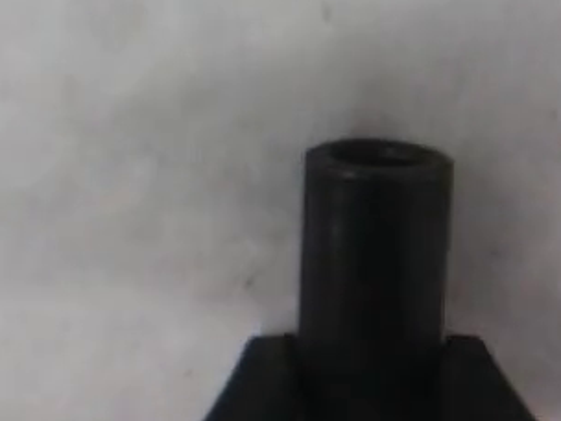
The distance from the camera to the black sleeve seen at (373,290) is 102 millimetres.
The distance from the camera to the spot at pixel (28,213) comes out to 123 millimetres.
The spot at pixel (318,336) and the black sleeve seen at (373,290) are 10 millimetres apart.
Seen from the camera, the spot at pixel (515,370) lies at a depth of 131 millimetres.
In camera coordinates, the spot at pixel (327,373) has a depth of 108 millimetres.
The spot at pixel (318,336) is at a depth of 108 millimetres.
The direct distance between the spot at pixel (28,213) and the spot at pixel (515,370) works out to 71 millimetres.
